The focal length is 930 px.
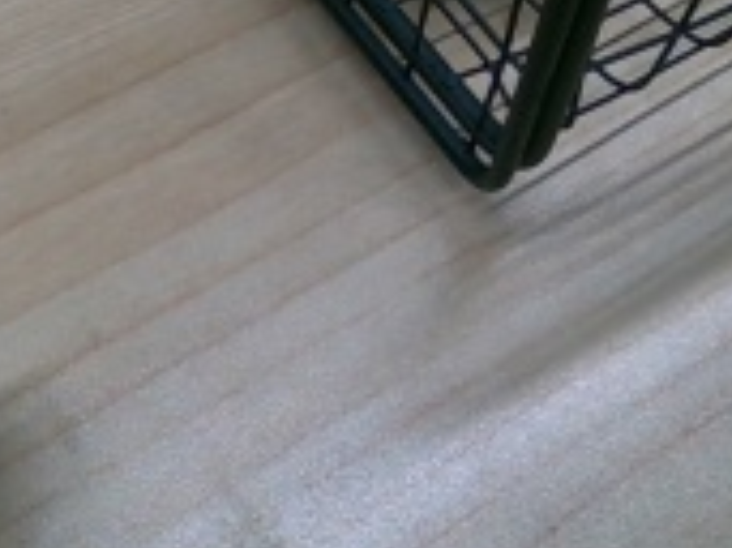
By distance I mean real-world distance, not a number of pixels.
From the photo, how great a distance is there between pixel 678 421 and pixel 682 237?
2.4cm

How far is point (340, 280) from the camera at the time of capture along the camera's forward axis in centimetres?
11.0

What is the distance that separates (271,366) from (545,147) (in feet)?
0.13

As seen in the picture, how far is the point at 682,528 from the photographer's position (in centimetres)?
9.9

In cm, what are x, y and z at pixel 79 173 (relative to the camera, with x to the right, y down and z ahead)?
(-3.6, -1.3, 11.6)

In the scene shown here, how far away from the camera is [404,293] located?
11.0 cm

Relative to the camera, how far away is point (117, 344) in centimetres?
10.5

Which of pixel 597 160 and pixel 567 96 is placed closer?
pixel 567 96

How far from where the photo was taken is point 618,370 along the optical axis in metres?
0.11

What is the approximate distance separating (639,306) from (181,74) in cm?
6.5

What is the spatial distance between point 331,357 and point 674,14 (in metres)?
0.07

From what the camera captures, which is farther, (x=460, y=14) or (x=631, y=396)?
(x=460, y=14)

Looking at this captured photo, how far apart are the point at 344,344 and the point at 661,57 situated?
0.183 feet

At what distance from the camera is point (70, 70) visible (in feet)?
0.40

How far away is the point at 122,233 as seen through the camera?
112 mm

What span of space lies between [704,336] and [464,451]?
0.03m

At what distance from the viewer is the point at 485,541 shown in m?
0.10

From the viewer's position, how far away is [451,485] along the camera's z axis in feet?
0.33

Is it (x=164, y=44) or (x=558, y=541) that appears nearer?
(x=558, y=541)

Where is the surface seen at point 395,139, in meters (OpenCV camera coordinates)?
(0.004, -0.017, 0.120)

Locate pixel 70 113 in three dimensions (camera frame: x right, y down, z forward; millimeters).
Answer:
(-39, -21, 120)
